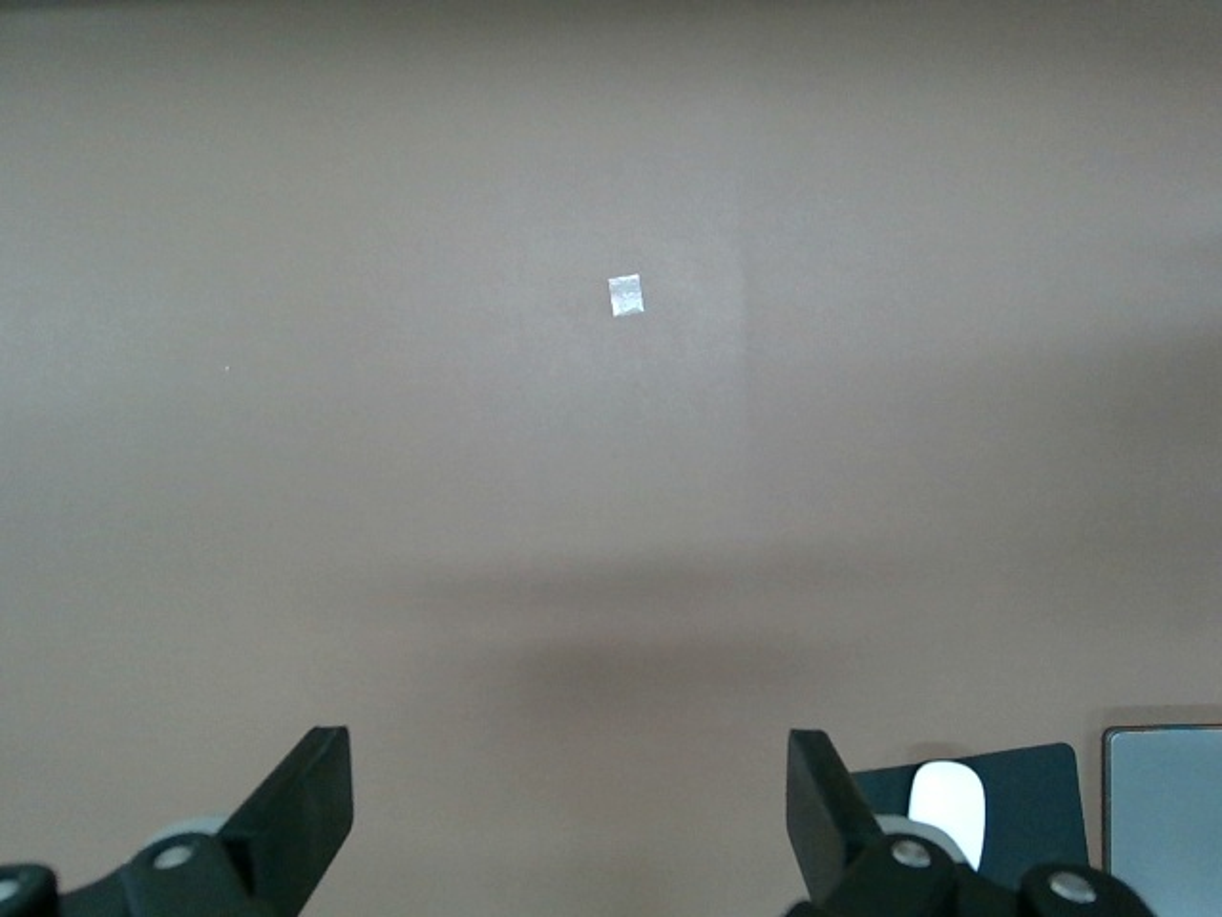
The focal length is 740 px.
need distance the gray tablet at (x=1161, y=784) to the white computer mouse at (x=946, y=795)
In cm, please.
The distance is about 17.3 cm.
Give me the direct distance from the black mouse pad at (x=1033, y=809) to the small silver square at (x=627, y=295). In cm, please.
approx 52.9 cm
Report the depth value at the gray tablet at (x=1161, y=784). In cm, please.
The gray tablet at (x=1161, y=784) sits about 58.8 cm away.
